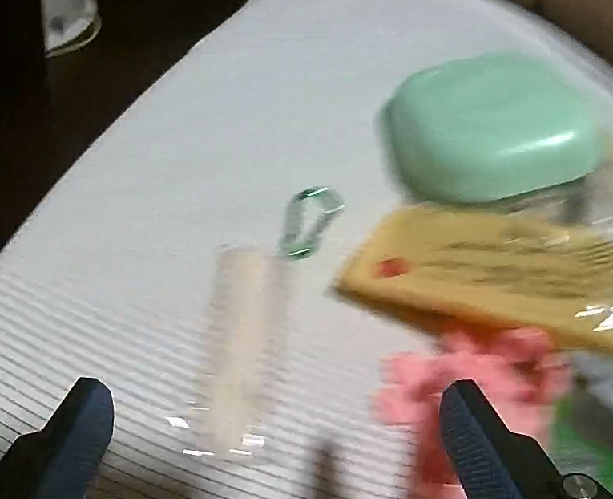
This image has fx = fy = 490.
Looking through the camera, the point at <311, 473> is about 17.7 cm away.
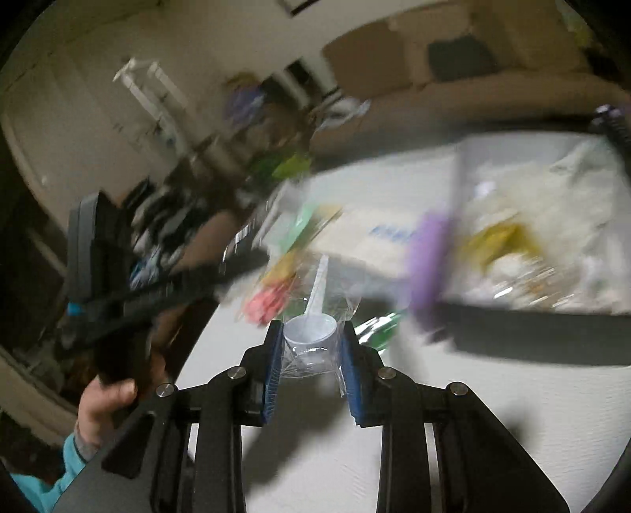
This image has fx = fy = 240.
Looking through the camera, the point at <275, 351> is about 9.9 cm away.
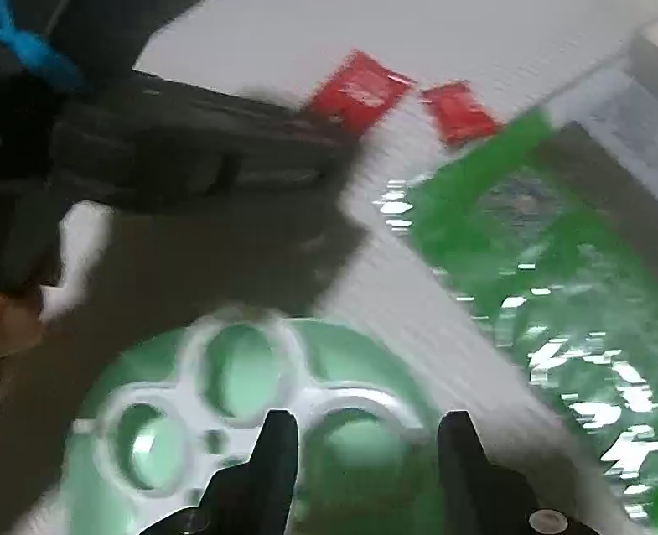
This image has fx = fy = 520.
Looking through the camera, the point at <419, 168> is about 20.0 cm away.
